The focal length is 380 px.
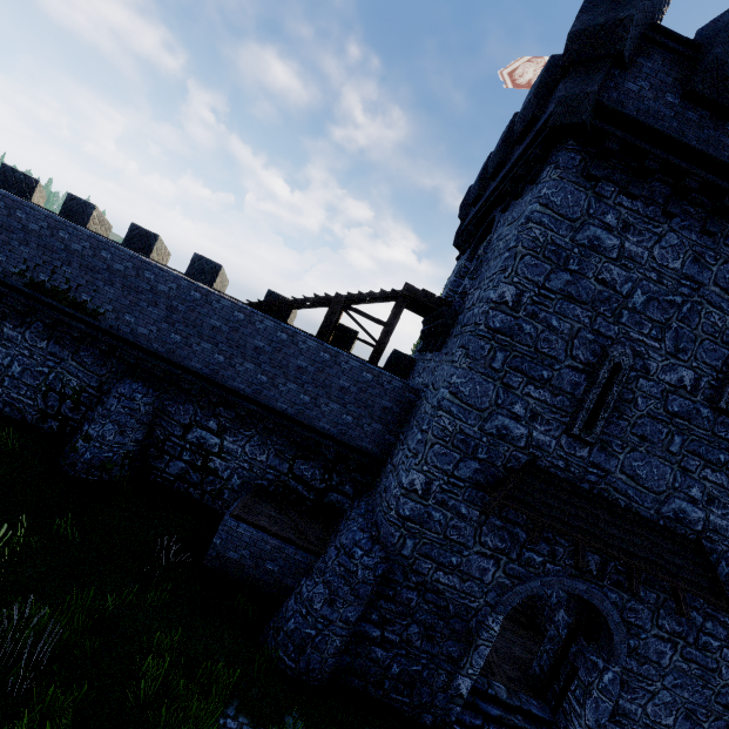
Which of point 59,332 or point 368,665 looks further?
point 59,332

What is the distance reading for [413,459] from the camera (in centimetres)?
915

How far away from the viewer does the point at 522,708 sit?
968 centimetres

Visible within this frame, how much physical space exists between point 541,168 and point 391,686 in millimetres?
13085

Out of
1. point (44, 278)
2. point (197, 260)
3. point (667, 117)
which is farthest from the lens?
point (197, 260)

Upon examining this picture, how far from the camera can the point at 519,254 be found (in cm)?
890

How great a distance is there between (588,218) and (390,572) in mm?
9565

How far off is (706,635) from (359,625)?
8350 mm

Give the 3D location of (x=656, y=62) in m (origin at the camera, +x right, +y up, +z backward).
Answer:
(6.46, 6.66, -8.22)

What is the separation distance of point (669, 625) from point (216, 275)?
1851 cm

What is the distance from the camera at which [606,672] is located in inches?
355

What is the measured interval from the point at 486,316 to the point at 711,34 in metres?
7.63

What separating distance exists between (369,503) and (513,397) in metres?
5.36

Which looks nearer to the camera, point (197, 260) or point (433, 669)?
point (433, 669)

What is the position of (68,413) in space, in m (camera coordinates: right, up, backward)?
(-9.85, -1.64, -12.59)

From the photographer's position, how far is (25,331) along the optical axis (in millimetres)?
12527

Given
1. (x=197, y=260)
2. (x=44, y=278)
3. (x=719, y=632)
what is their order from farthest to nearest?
(x=197, y=260) → (x=44, y=278) → (x=719, y=632)

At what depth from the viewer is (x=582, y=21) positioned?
843cm

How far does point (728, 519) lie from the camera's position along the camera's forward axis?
895 centimetres

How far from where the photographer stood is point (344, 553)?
351 inches

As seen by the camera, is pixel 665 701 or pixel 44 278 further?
pixel 44 278

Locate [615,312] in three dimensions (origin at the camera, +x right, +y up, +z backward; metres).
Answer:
(5.95, 1.22, -8.84)

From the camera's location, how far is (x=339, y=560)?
8.84 m
